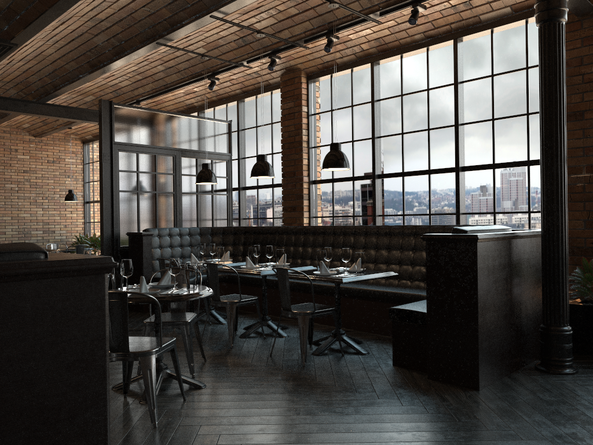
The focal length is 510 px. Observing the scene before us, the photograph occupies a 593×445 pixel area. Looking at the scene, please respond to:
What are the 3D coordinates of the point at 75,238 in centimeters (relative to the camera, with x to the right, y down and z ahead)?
(-586, 42, 1362)

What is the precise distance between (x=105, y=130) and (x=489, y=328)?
5.97 meters

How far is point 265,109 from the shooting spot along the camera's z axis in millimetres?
8692

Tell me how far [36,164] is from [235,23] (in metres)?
9.42

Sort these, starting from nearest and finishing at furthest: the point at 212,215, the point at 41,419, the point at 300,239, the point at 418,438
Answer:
the point at 41,419 < the point at 418,438 < the point at 300,239 < the point at 212,215

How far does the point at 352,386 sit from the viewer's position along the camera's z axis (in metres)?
3.94

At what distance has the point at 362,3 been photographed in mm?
5446

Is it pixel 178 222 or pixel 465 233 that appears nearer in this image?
pixel 465 233

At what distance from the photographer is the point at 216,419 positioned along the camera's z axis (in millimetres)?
3318

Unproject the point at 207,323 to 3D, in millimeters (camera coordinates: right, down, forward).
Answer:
(-1122, 1275, 6480)

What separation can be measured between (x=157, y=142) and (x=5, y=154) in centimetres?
651

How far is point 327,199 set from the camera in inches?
304

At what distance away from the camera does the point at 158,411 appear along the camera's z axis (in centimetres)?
347

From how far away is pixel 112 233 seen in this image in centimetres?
756

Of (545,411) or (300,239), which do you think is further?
(300,239)

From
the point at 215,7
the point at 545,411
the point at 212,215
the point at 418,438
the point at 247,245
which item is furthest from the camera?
the point at 212,215

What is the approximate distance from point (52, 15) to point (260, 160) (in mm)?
2651

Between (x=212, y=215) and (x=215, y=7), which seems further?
(x=212, y=215)

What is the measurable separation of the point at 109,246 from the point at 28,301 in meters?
6.21

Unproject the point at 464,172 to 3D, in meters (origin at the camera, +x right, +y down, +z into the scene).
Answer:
(2.02, -0.60, 6.17)

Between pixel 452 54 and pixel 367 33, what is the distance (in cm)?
112

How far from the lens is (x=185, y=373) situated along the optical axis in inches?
171

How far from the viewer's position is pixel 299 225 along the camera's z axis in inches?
310
